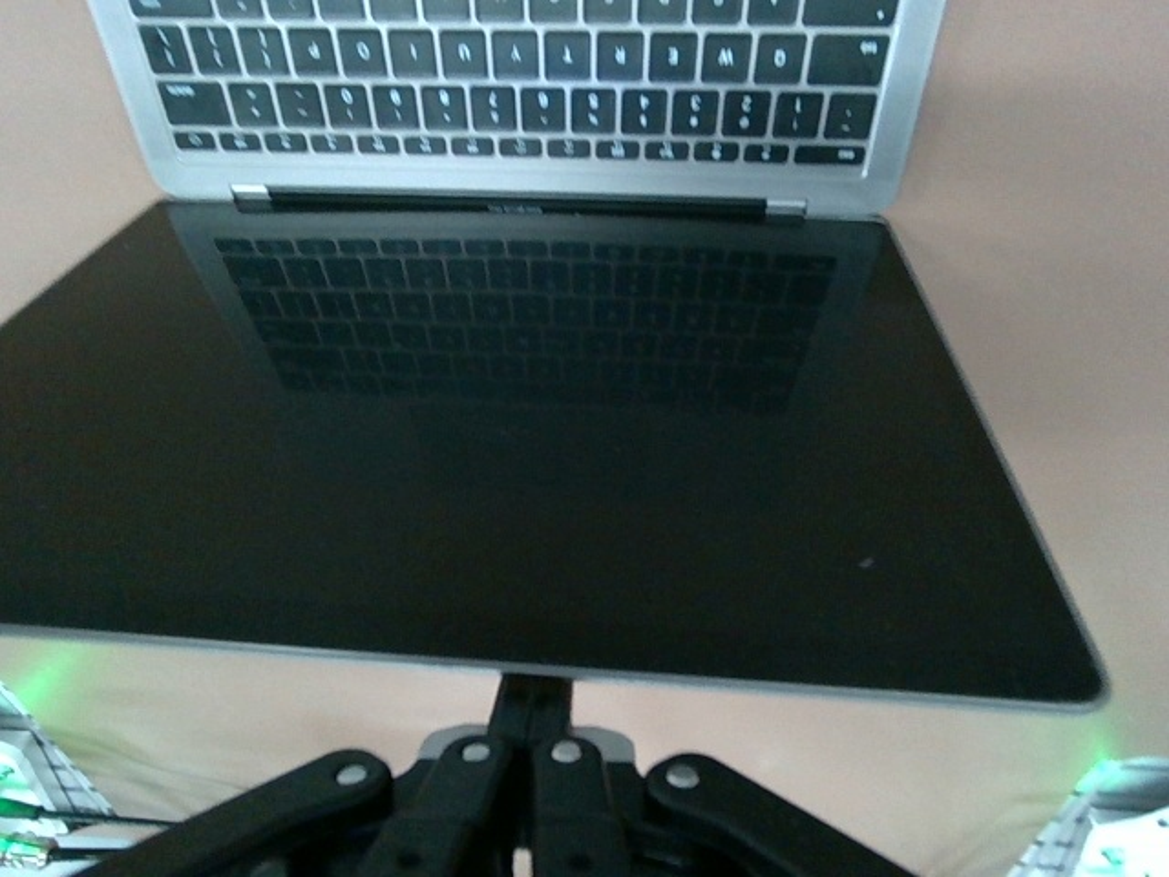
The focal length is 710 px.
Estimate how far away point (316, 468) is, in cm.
18.0
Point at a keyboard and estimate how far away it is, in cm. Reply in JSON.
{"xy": [740, 83], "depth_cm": 25.4}
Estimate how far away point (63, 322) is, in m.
0.229
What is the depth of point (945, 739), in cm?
49.2
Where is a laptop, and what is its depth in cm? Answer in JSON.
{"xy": [517, 348], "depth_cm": 21.6}
